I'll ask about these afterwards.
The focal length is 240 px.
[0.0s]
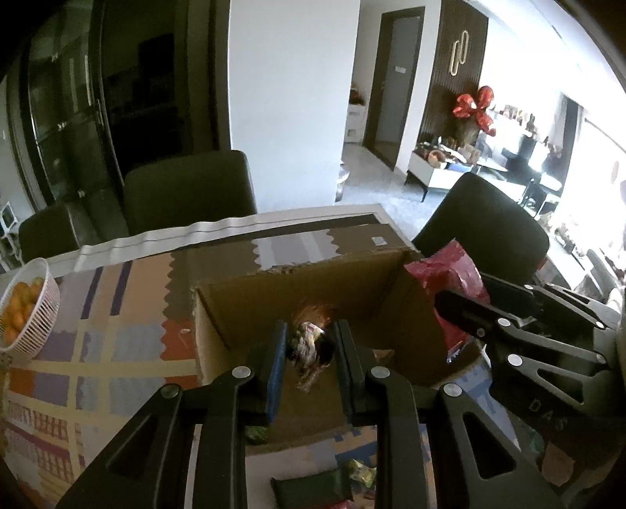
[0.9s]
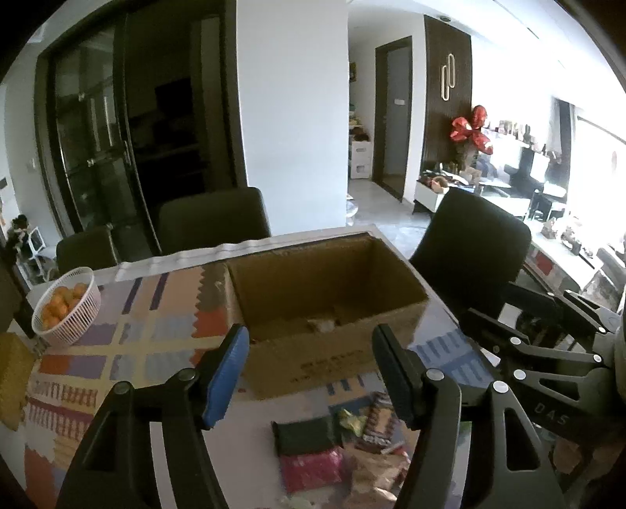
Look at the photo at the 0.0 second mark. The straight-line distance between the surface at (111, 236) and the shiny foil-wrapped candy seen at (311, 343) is 73.8 in.
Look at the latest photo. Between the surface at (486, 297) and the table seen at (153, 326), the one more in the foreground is the table seen at (153, 326).
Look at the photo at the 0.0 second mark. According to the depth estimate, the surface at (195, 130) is 43.2 in from the camera.
